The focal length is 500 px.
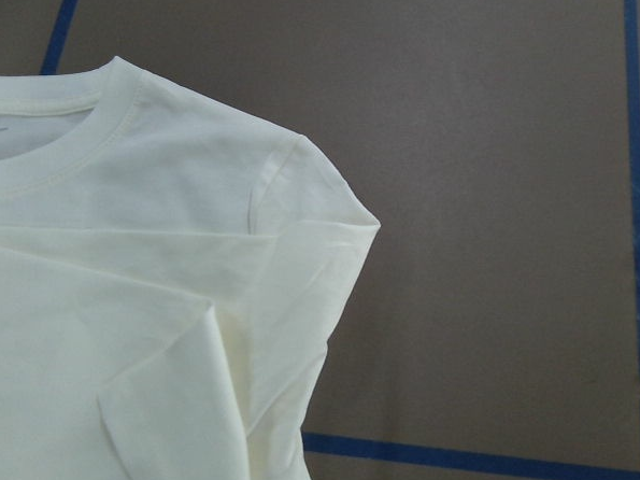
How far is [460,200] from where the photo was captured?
0.320 metres

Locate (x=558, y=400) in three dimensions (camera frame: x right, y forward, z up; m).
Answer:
(0.140, 0.291, -0.094)

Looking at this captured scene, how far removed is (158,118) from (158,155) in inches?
1.00

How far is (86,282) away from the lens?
0.291 meters

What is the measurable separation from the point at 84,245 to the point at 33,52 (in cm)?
14.2

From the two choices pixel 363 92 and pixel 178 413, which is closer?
pixel 178 413

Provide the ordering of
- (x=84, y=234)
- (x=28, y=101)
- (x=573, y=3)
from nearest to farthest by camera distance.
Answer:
(x=84, y=234), (x=28, y=101), (x=573, y=3)

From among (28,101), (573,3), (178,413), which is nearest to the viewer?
(178,413)

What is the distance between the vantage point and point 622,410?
29.1 centimetres

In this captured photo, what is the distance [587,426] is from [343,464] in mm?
143

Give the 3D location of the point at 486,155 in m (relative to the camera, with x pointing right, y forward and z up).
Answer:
(0.111, 0.329, 0.056)

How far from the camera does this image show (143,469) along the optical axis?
26.5 centimetres

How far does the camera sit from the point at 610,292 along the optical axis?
1.013 feet

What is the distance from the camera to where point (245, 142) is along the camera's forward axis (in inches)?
12.61

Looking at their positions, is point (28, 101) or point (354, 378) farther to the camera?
point (28, 101)

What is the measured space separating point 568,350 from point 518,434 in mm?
59

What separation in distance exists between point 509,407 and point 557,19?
275mm

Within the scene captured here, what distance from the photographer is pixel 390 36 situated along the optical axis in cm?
34.9

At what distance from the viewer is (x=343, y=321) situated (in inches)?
11.79

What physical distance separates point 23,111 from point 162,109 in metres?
0.088

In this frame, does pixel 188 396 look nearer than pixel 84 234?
Yes

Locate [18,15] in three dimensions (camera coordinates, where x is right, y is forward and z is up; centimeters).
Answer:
(-20.5, 33.7, 15.3)

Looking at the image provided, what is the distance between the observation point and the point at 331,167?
31.9 cm
